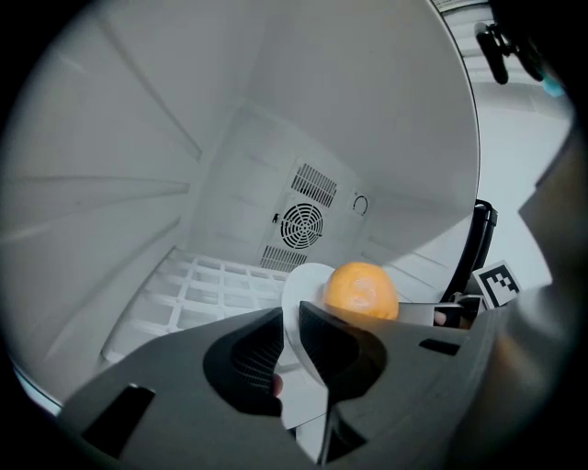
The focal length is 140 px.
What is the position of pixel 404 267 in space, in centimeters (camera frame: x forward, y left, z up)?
(21.9, -21.0, -6.2)

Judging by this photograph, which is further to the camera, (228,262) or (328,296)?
(228,262)

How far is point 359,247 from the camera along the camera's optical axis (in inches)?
12.28

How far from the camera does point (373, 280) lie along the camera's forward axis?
0.360ft

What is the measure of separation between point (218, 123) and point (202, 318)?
0.651 feet

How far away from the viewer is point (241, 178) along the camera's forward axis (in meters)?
0.179

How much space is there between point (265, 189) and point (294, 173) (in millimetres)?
53

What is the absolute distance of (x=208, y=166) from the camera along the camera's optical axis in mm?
150

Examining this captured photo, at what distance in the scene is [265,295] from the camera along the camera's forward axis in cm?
15.4

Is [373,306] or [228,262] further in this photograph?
[228,262]

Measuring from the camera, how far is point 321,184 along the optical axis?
23.2 centimetres

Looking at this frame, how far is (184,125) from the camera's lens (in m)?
0.065

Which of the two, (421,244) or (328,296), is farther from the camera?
(421,244)

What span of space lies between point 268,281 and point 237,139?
20.1 centimetres

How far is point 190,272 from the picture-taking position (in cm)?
13.0

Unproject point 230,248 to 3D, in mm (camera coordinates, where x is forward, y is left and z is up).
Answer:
(203, 99, -21)

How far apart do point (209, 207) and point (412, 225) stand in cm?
35.4

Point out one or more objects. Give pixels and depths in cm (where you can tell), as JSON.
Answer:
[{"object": "plate", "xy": [309, 280]}, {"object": "back-wall fan", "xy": [303, 222], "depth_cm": 22.6}]
